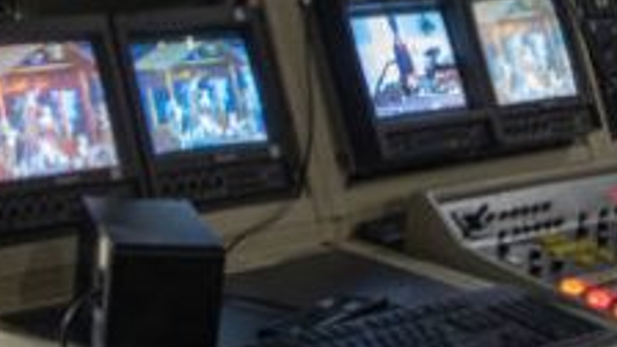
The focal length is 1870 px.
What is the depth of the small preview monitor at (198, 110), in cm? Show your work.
Edge pixels: (190, 14), (232, 205)
Physical size ≈ 21.0 cm
Size in the image = √((232 - 190)² + (205 - 14)²) = 196 px
Depth = focal length · physical size / size in the image = 1870 · 21.0 / 196 = 200.4 cm
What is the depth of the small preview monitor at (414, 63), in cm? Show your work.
Edge pixels: (392, 6), (421, 118)
Physical size ≈ 13.7 cm
Size in the image = √((421 - 392)² + (118 - 6)²) = 116 px
Depth = focal length · physical size / size in the image = 1870 · 13.7 / 116 = 220.9 cm
